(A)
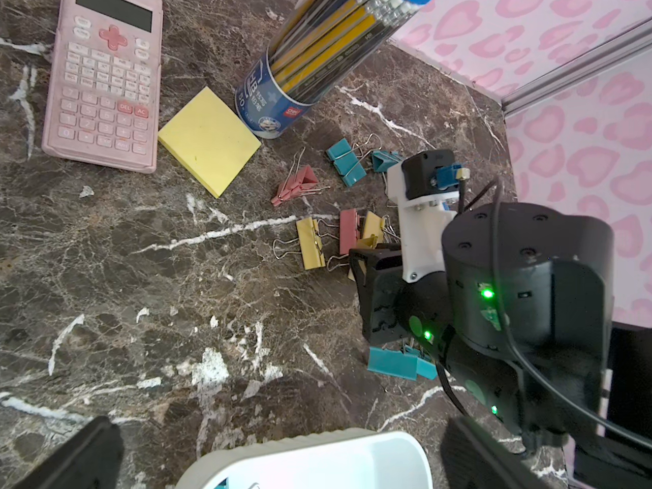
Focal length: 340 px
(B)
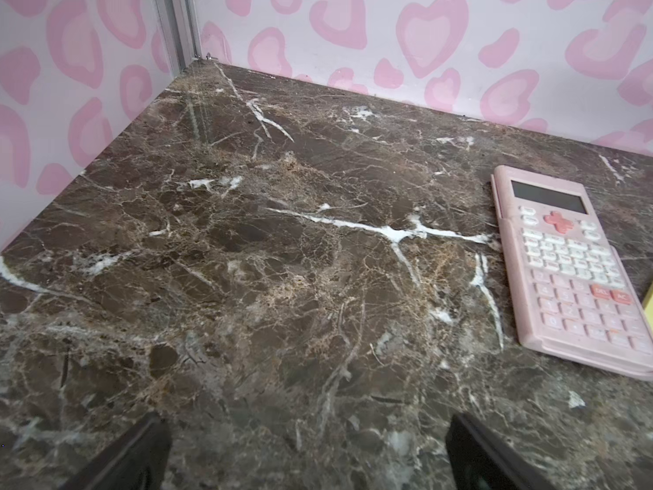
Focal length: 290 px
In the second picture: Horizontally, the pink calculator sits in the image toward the right.
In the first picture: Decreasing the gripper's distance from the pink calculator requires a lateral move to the left.
